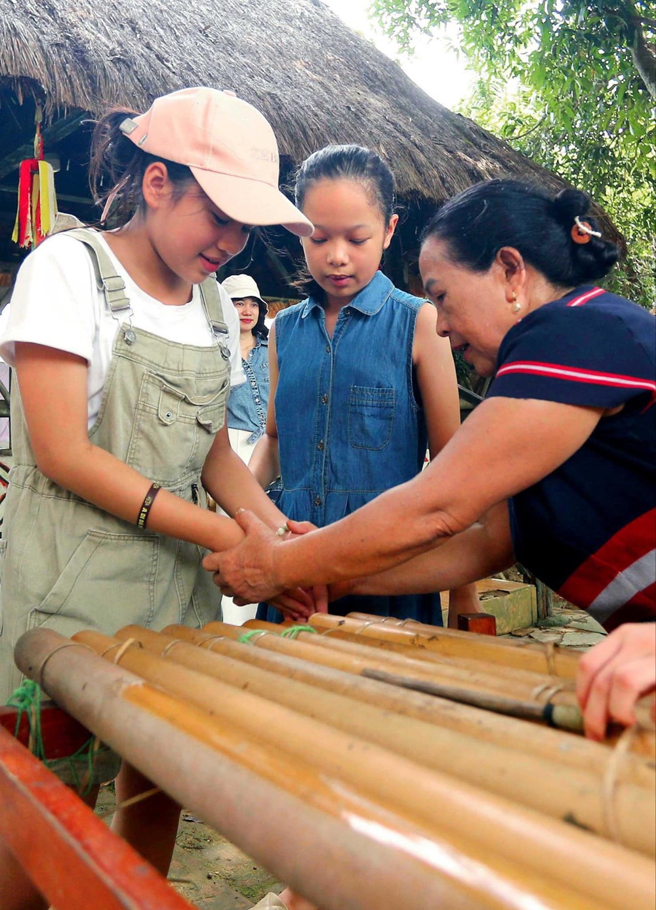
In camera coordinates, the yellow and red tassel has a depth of 3.45m.
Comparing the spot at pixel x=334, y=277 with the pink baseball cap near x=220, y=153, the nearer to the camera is the pink baseball cap near x=220, y=153.
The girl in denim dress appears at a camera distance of 1.97m.
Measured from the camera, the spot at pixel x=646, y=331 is 1.47m away.
